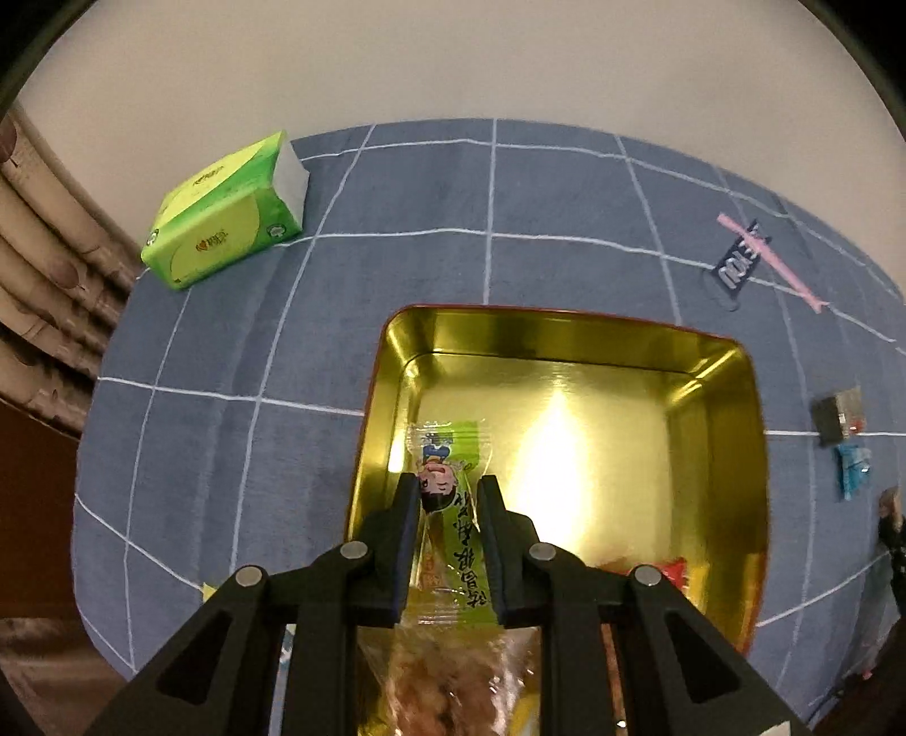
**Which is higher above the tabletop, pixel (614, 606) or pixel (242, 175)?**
Pixel (614, 606)

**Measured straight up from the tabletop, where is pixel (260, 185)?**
5.6 cm

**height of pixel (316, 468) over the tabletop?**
0.0 cm

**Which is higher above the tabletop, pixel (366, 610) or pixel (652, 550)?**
Pixel (366, 610)

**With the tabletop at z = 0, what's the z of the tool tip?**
3.5 cm

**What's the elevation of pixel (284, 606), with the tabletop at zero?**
10.0 cm

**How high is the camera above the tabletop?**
16.9 cm

